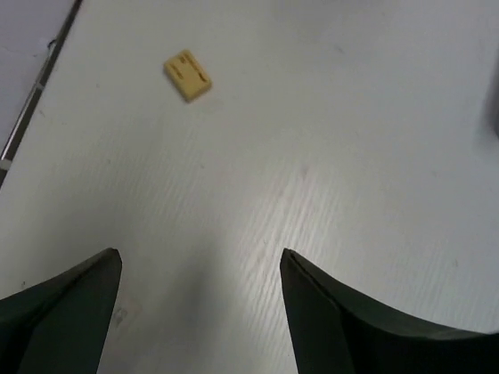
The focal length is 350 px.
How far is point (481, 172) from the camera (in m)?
0.27
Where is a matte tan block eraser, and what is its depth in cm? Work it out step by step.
Position in the image: (183, 69)
Opposite edges: (174, 56), (201, 94)
Span in the image = √((201 - 174)² + (94 - 56)²) = 47 px
Physical span ≈ 3.4 cm
Distance = focal length × physical span / span in the image = 350 × 3.4 / 47 = 25.3 cm
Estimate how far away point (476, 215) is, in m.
0.27
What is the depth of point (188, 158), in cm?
26.4
